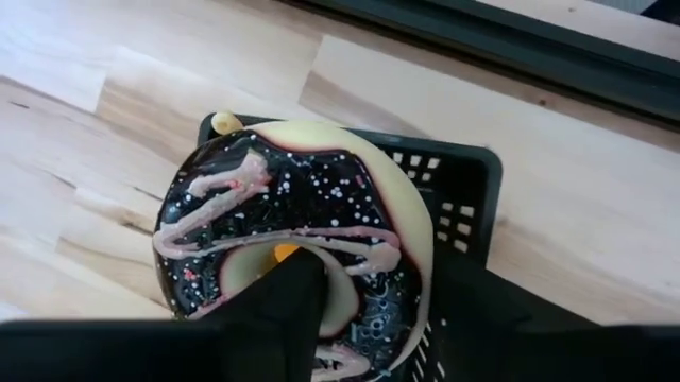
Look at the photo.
Prompt: Could you estimate how far the chocolate doughnut seen at 292,227 is from the camera? (in metres)
Response: ~0.086 metres

Prompt: Could you estimate how far the point at 558,145 is from the camera? (in metres)
Response: ~0.165 metres

Prompt: Could you estimate how far the point at 379,46 is from the camera? (in metres)
Response: ~0.178 metres

Prompt: Could you estimate how far the point at 147,351 is from the camera? (in metres)
Response: ~0.036 metres

Prompt: Could you estimate how far the point at 202,21 is from the camera? (in metres)
Response: ~0.193 metres

Prompt: Could you estimate how far the point at 585,230 is from the camera? (in metres)
Response: ~0.163 metres

